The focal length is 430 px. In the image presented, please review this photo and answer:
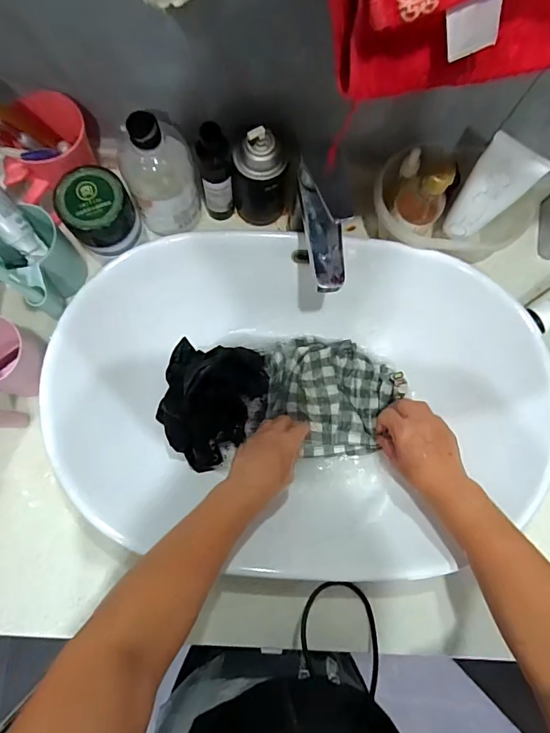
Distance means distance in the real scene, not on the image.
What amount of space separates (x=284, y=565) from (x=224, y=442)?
0.174 metres

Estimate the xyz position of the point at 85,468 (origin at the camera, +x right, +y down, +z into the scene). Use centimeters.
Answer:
(-21.3, 11.6, 48.4)

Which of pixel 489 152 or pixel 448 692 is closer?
pixel 489 152

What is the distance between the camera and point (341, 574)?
478 mm

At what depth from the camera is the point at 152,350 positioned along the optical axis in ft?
1.875

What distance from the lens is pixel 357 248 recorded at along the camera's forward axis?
56.4 cm

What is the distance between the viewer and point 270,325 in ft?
1.991

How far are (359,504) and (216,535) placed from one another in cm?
22.0

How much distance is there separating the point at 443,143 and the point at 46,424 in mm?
569

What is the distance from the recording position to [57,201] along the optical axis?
1.543 feet

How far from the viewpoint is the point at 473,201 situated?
49.5 cm

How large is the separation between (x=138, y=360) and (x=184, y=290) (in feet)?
0.354

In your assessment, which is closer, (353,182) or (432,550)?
(432,550)

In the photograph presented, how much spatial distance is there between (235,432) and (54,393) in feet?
0.728

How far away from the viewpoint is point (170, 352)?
0.588 metres

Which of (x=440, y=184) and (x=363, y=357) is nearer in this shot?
(x=440, y=184)

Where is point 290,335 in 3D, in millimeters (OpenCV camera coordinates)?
(22, -43, 615)

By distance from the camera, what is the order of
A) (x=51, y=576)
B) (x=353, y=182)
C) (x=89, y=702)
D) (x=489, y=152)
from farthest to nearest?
1. (x=353, y=182)
2. (x=51, y=576)
3. (x=489, y=152)
4. (x=89, y=702)

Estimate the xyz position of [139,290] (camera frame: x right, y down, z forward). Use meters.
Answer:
(-0.168, -0.093, 0.541)

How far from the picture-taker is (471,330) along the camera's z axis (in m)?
0.553

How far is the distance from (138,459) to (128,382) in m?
0.098

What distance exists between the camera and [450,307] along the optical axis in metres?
0.557

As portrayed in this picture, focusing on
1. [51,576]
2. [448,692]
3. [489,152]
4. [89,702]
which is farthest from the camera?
[448,692]
